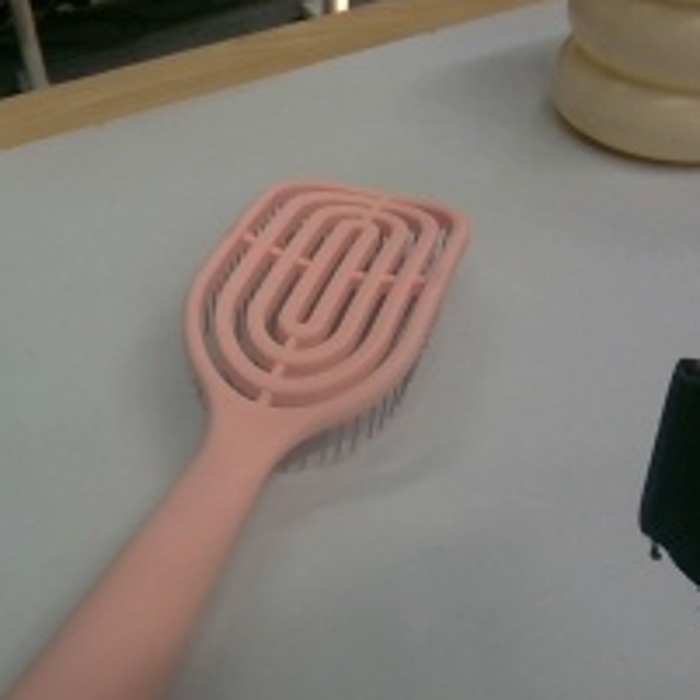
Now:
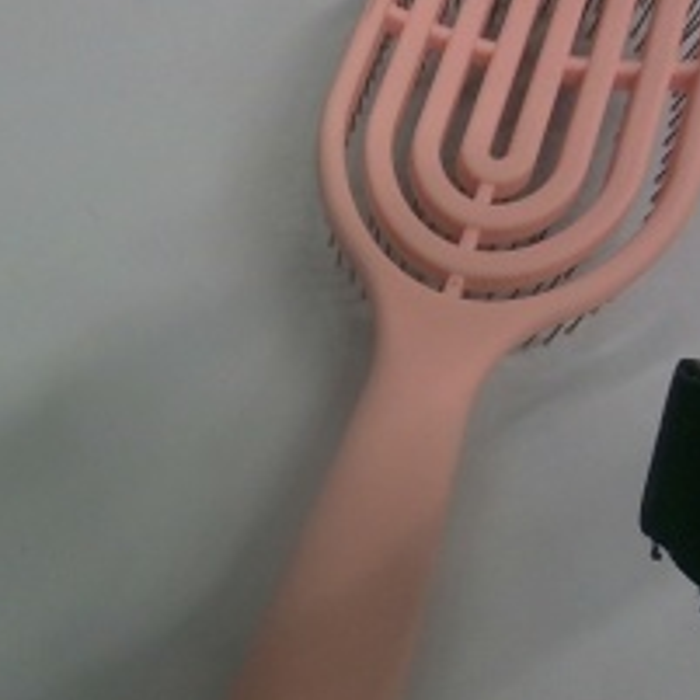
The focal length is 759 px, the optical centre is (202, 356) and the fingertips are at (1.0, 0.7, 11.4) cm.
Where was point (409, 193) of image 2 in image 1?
[241, 342]
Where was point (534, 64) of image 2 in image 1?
[332, 273]
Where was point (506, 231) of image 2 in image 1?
[302, 366]
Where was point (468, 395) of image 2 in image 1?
[264, 466]
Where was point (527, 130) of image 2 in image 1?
[322, 308]
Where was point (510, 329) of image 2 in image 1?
[299, 424]
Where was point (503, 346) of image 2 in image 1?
[293, 436]
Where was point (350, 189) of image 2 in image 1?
[202, 338]
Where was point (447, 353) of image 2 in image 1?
[253, 439]
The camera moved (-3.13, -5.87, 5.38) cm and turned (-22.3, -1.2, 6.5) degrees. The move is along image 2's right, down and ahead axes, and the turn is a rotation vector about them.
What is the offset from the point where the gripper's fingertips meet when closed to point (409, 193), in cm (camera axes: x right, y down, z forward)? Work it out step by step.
Match in image 1: (241, 342)
Lens distortion: small
Without the rotation = (241, 342) rotated by (22.3, 1.2, -6.5) degrees = (241, 23)
Shift in y = 23 − 193 = -170 px
Pixels from centre = 23 − 356 = -333 px
Depth = (focal length × move down − pixels from centre × move ahead) / shift = (759 × (-5.87) − (-333) × 5.38) / (-170) = (-4455.33 − (-1791.54)) / (-170) = -2663.79 / (-170) = 15.7 cm
Right of the camera = (x − centre x) × depth / focal length = (409 − 202) × 15.7 / 759 = 4.3 cm
Down from the camera = (y − centre y) × depth / focal length = (193 − 356) × 15.7 / 759 = -3.4 cm
Offset = (right, down, depth) − fingertips = (4.3, -3.4, 15.7) − (1.0, 0.7, 11.4) = (3.3, -4.1, 4.3) cm
Between the fingers? no
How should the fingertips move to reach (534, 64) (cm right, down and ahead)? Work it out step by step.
Match in image 1: (332, 273)
Lens distortion: small
Without the rotation = (332, 273) rotated by (22.3, 1.2, -6.5) degrees = (337, -76)
Shift in x = 337 − 534 = -197 px
Pixels from centre = 337 − 202 = 135 px
Depth = (focal length × move right − pixels from centre × move ahead) / shift = (759 × (-3.13) − 135 × 5.38) / (-197) = (-2375.67 − 726.3) / (-197) = -3101.97 / (-197) = 15.7 cm
Right of the camera = (x − centre x) × depth / focal length = (534 − 202) × 15.7 / 759 = 6.9 cm
Down from the camera = (y − centre y) × depth / focal length = (64 − 356) × 15.7 / 759 = -6.0 cm
Offset = (right, down, depth) − fingertips = (6.9, -6.0, 15.7) − (1.0, 0.7, 11.4) = (5.9, -6.7, 4.3) cm
Between the fingers? no
